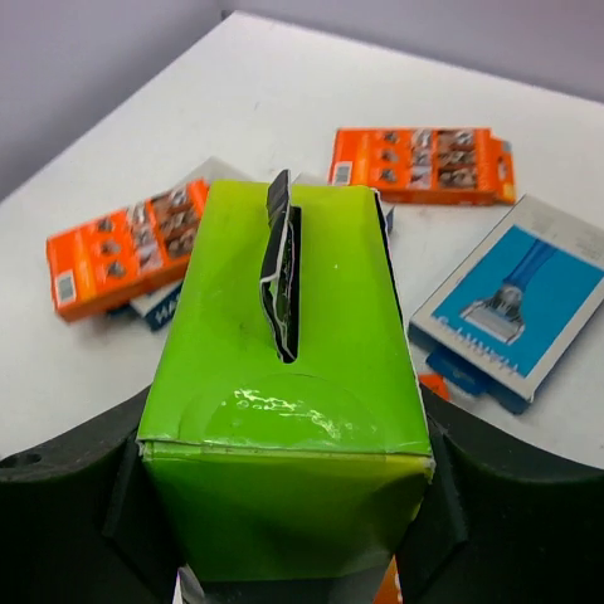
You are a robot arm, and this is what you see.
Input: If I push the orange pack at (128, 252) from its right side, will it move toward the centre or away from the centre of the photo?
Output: away from the centre
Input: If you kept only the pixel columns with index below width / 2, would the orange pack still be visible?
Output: yes
